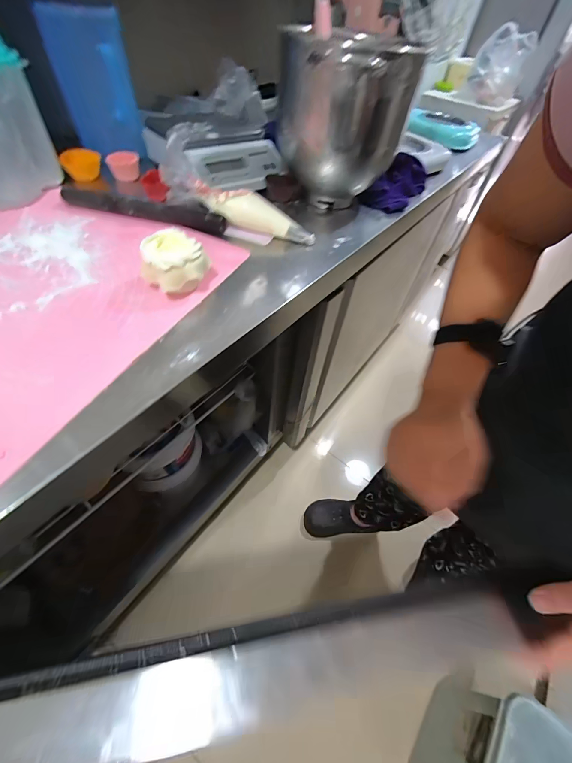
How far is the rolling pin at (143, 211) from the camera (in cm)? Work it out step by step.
Endpoints: (61, 189), (226, 223)
Actual size: about 27.1 cm
Apparent size = sqrt((226 - 61)^2 + (223 - 189)^2) = 168 px
Focal length: about 310 px
Distance = focal length * actual size / apparent size = 310 * 27.1 / 168 = 50.0 cm
